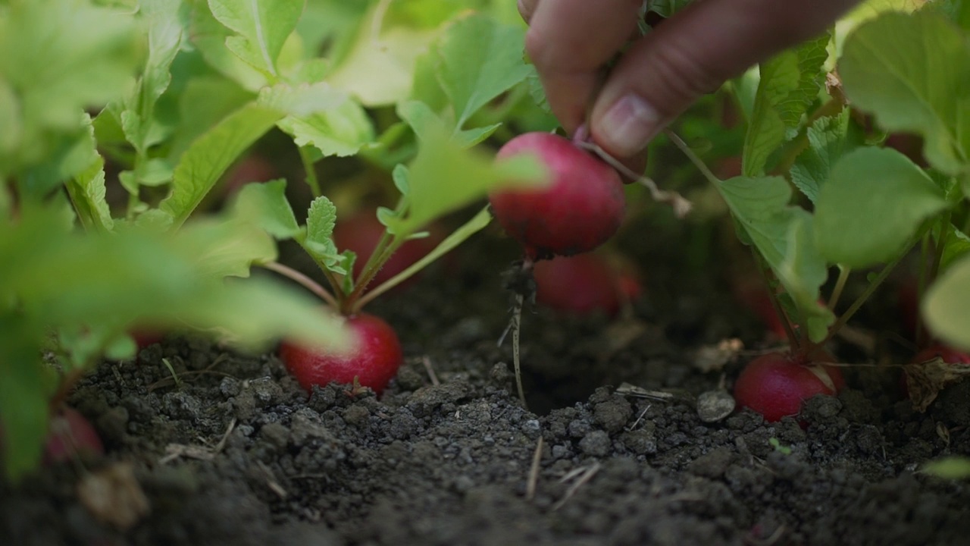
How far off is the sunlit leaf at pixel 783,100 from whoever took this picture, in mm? Maybe 296 mm.
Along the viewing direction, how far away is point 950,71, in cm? It's about 26.2 cm away.
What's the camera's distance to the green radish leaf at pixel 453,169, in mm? The depth is 240 mm.
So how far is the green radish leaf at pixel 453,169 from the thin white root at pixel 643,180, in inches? Somewhere around 2.4 in.
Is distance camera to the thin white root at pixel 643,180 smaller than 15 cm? no
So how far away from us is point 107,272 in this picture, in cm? The depth is 21.1 cm.
